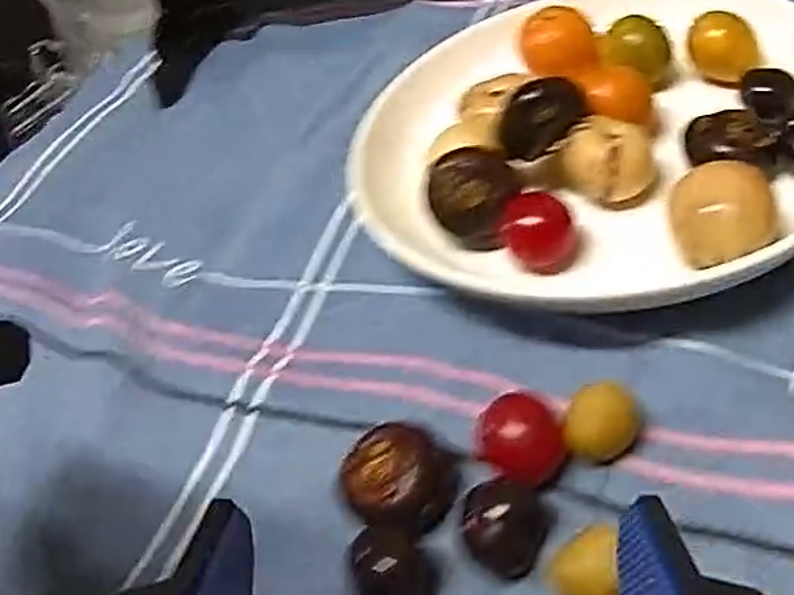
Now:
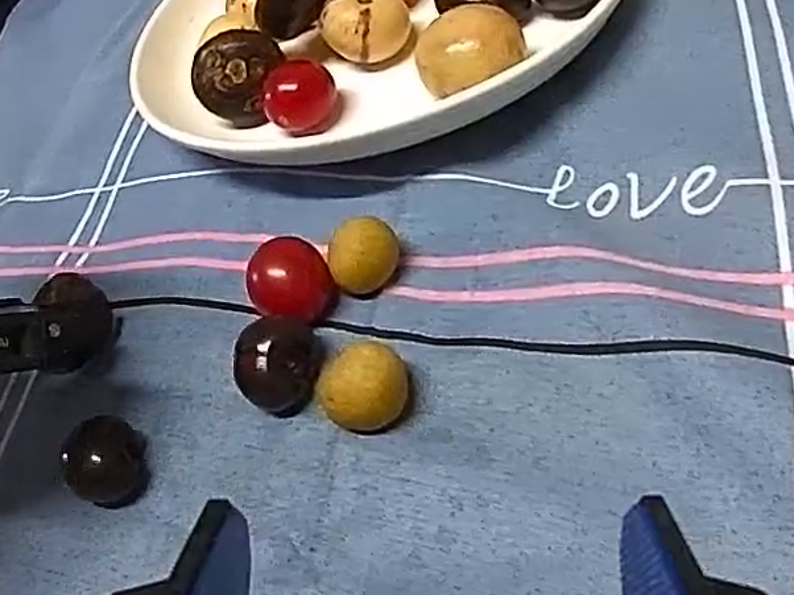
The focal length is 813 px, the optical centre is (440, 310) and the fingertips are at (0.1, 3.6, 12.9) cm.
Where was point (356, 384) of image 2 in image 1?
[595, 569]
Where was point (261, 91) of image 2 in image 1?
[498, 219]
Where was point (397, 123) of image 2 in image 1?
[651, 288]
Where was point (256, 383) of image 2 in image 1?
[483, 545]
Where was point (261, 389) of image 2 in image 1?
[487, 552]
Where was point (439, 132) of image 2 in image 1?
[687, 298]
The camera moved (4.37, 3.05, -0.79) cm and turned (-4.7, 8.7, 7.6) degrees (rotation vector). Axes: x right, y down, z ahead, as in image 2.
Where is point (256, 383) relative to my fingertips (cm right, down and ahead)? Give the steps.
Match in image 1: (483, 545)
Lens distortion: small
Without the rotation = (483, 545) rotated by (4.7, -8.7, -7.6) degrees = (386, 475)
Parallax in x = 386 - 256 = 130 px
Pixels from centre = 386 - 440 = -54 px
Depth = (focal length * move right - pixels from centre * move ahead) / parallax = (813 * 4.37 - (-54) * (-0.79)) / 130 = (3552.81 - 42.66) / 130 = 3510.15 / 130 = 27.0 cm
Right of the camera = (x - centre x) * depth / focal length = (256 - 440) * 27.0 / 813 = -6.1 cm
Down from the camera = (y - centre y) * depth / focal length = (383 - 310) * 27.0 / 813 = 2.4 cm
From the fingertips = (right, down, depth) - fingertips = (-6.1, 2.4, 27.0) - (0.1, 3.6, 12.9) = (-6.2, -1.2, 14.1) cm
Between the fingers? no
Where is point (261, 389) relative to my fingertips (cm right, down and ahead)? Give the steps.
Match in image 1: (487, 552)
Lens distortion: small
Without the rotation = (487, 552) rotated by (4.7, -8.7, -7.6) degrees = (391, 481)
Parallax in x = 391 - 261 = 130 px
Pixels from centre = 391 - 440 = -49 px
Depth = (focal length * move right - pixels from centre * move ahead) / parallax = (813 * 4.37 - (-49) * (-0.79)) / 130 = (3552.81 - 38.71) / 130 = 3514.1 / 130 = 27.0 cm
Right of the camera = (x - centre x) * depth / focal length = (261 - 440) * 27.0 / 813 = -5.9 cm
Down from the camera = (y - centre y) * depth / focal length = (389 - 310) * 27.0 / 813 = 2.6 cm
From the fingertips = (right, down, depth) - fingertips = (-5.9, 2.6, 27.0) - (0.1, 3.6, 12.9) = (-6.0, -1.0, 14.1) cm
Between the fingers? no
